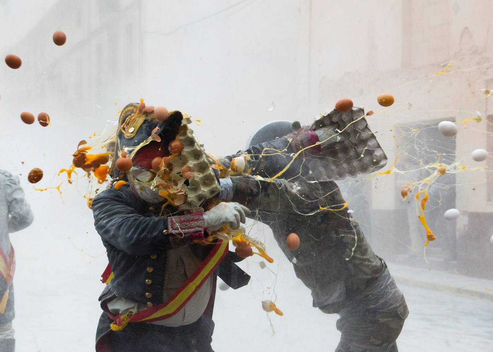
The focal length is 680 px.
Query: What's the dark blue military jacket at (144, 247)'s width? No need to be exact.
Result: 0.5 m
Query: Tell me: the black helmet at (272, 131) or the white glove at (226, 215), which is nearer the camera?
Result: the white glove
Query: Would a 0.06 m slot accommodate the sleeve cuff at (186, 228) widthwise?
Result: no
Query: Give me the width of the white glove at (226, 215), please. No need to be exact.
Result: 0.1 m
